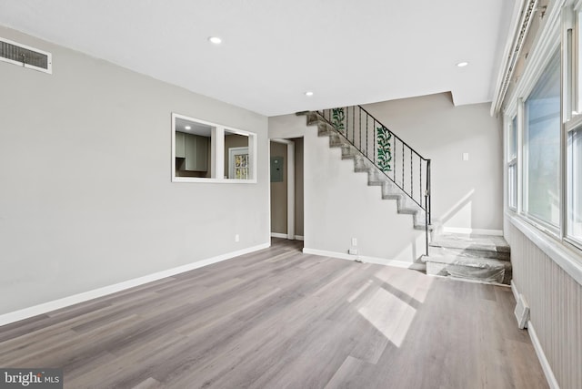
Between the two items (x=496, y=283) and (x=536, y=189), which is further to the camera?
(x=496, y=283)

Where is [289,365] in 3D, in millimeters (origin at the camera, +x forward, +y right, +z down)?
(2035, -9, 1153)

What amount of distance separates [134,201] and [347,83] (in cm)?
306

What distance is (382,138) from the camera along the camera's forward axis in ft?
18.2

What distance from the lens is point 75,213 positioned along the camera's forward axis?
3078 mm

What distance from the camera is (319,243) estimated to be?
545 centimetres

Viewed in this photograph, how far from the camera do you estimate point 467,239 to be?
14.5 feet

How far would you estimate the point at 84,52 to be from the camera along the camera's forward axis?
3117 millimetres

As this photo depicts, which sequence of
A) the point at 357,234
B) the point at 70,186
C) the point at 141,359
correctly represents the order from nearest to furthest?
the point at 141,359, the point at 70,186, the point at 357,234

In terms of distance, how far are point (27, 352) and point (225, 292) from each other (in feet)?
5.56

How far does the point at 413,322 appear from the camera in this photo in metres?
2.69

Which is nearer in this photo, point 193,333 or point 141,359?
point 141,359

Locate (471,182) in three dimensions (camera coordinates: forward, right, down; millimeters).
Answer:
(4852, 2902, -190)

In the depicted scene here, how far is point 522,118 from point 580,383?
2.72 metres

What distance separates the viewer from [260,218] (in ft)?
18.8

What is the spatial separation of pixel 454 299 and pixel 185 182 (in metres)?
3.65

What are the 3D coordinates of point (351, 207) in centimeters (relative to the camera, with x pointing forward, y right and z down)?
(511, 102, 22)

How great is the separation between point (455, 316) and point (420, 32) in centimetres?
260

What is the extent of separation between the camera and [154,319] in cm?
274

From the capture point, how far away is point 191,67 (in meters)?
3.49

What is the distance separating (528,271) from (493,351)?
2.75ft

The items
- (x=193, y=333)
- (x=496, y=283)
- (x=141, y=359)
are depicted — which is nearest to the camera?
(x=141, y=359)

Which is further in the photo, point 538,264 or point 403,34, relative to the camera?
point 403,34
